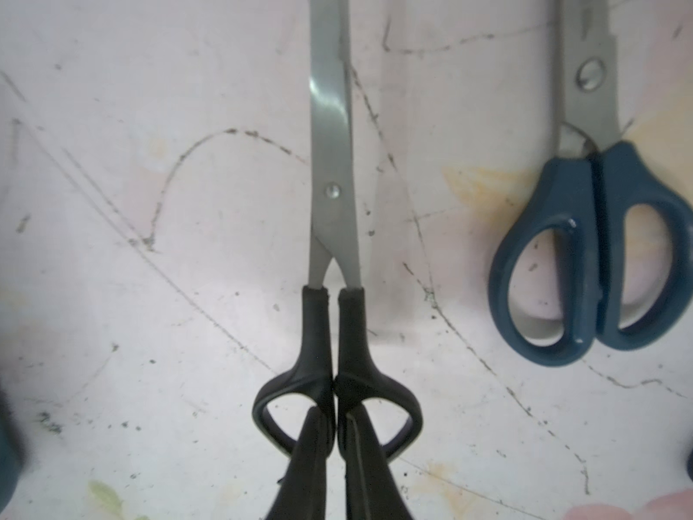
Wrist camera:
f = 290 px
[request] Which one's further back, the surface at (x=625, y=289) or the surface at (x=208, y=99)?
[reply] surface at (x=625, y=289)
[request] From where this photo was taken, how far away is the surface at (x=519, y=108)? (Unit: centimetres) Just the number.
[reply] 9
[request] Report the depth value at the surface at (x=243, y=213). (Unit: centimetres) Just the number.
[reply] 10
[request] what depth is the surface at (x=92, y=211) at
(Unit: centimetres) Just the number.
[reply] 10
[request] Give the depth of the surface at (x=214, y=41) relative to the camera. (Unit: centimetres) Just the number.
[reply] 9
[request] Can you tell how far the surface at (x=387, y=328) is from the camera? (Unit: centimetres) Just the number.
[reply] 12
